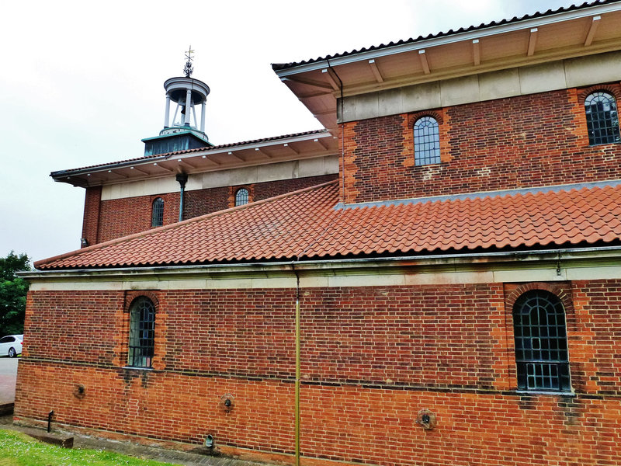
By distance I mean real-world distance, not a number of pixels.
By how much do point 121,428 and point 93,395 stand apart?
3.37 ft

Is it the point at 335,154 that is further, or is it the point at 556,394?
the point at 335,154

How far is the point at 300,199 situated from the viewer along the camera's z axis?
1130 centimetres

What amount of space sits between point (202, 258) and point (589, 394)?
22.9ft

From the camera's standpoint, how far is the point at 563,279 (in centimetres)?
652

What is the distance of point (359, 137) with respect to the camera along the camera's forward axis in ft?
33.6

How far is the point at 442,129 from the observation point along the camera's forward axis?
9602 millimetres

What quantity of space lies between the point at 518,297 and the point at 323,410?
12.5 ft

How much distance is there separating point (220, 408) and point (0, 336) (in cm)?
3039

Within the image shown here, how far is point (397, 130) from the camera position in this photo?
9.91 meters

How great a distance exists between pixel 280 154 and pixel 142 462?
9.62 m

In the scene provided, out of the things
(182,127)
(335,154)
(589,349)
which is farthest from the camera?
(182,127)

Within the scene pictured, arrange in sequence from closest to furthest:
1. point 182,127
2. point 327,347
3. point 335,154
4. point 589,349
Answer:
point 589,349 → point 327,347 → point 335,154 → point 182,127

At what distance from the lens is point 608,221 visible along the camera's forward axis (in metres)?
6.77

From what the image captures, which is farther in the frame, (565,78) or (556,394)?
(565,78)

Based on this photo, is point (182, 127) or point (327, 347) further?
point (182, 127)

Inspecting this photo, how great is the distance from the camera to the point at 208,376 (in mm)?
8414

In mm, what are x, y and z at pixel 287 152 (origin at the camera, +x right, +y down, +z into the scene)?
(-754, -2644, 14008)

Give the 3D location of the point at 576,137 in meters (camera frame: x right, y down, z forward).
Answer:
(5.38, -1.94, 8.61)

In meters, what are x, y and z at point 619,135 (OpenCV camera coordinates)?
(6.11, -1.93, 8.41)

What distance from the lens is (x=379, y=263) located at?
732 cm

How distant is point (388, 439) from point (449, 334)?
6.66 ft

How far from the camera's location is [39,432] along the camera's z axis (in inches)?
368
